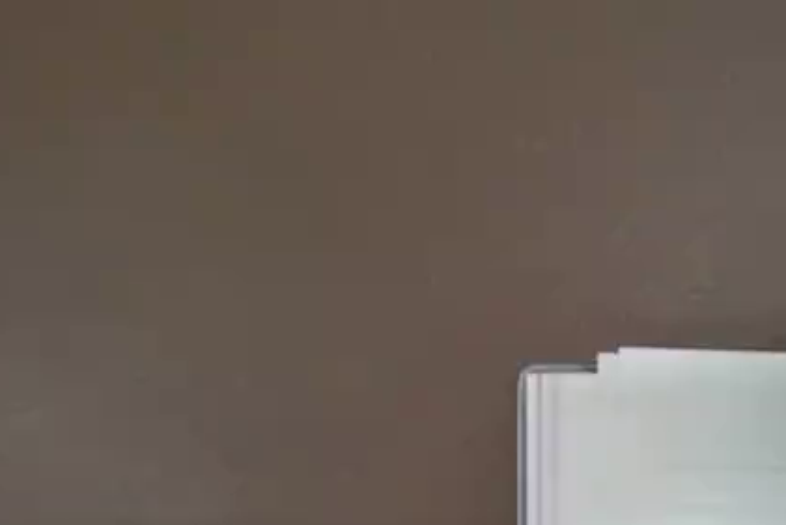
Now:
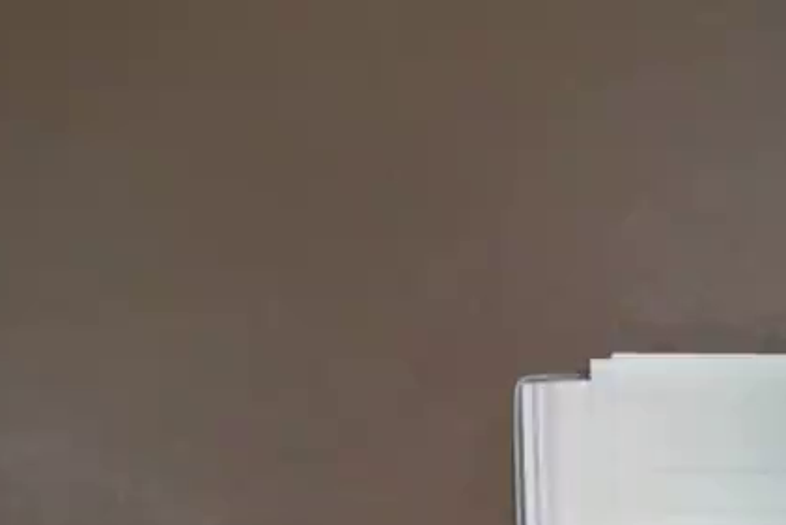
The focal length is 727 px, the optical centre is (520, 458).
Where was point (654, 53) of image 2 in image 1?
[666, 41]
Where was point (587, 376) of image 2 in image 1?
[593, 370]
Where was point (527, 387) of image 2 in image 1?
[532, 379]
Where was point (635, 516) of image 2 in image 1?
[638, 513]
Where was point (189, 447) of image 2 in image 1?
[183, 435]
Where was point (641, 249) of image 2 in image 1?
[648, 242]
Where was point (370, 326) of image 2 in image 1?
[371, 314]
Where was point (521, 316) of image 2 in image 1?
[526, 308]
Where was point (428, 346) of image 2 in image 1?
[430, 336]
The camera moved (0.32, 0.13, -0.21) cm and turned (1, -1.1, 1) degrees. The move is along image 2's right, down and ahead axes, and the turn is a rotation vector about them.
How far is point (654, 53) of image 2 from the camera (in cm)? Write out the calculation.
Same point in image 1: (666, 41)
Lens distortion: small
With the camera's turn undone = (666, 41) rotated by (-1, 1.1, -1) degrees = (672, 54)
Shift in x = 672 - 654 = 18 px
Pixels from centre = 672 - 520 = 152 px
Depth = (focal length * move right - pixels from centre * move ahead) / shift = (727 * 0.32 - 152 * (-0.21)) / 18 = (232.64 - (-31.92)) / 18 = 264.56 / 18 = 14.7 cm
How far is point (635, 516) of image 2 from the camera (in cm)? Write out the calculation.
Same point in image 1: (638, 513)
Lens distortion: small
With the camera's turn undone = (638, 513) rotated by (-1, 1.1, -1) degrees = (654, 524)
Shift in x = 654 - 635 = 19 px
Pixels from centre = 654 - 520 = 134 px
Depth = (focal length * move right - pixels from centre * move ahead) / shift = (727 * 0.32 - 134 * (-0.21)) / 19 = (232.64 - (-28.14)) / 19 = 260.78 / 19 = 13.7 cm
